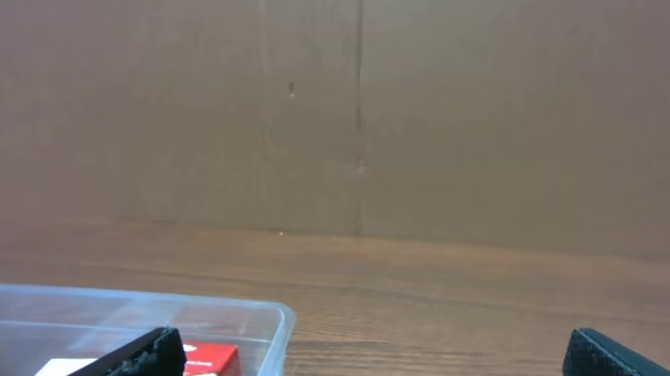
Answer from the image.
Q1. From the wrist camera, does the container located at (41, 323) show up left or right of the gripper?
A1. left

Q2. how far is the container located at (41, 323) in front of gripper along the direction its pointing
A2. approx. 18.2 cm

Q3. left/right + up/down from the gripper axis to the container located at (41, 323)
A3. left 27.0 cm and down 15.3 cm

